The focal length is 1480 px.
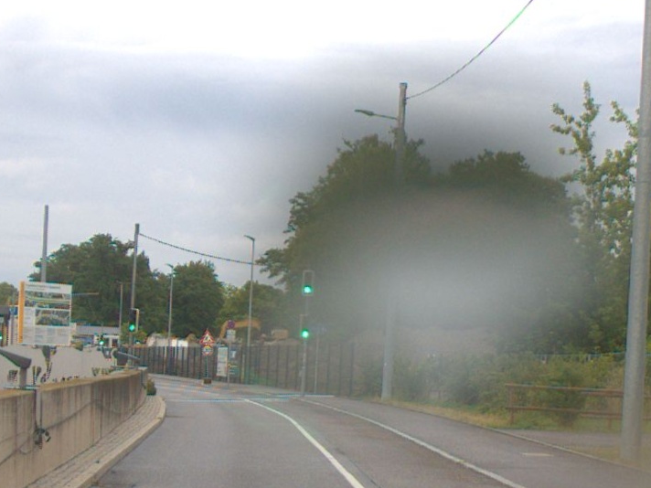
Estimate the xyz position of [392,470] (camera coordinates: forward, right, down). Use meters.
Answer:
(20.12, 0.92, 2.95)

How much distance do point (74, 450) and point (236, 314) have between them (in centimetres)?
5379

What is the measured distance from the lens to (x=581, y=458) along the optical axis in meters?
22.7

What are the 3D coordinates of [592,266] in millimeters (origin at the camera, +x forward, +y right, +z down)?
(59049, 10615, 868)

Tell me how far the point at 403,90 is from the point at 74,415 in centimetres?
3646

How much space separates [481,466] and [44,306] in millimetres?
55940

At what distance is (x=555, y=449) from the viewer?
25.0 m

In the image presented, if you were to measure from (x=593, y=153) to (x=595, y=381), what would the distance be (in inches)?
1056

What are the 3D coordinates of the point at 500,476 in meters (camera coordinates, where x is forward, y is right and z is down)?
(18.89, 2.25, 2.84)

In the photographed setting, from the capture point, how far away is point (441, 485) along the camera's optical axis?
17.7 meters

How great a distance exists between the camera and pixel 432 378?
52885 mm

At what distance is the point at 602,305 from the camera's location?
5750 cm

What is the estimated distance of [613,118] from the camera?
203 ft

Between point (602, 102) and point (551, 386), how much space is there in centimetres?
2791

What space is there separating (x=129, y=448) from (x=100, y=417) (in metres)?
0.68

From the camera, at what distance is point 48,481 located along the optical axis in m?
16.1

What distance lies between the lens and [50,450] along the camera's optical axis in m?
17.2

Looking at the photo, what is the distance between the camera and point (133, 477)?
18.6 metres
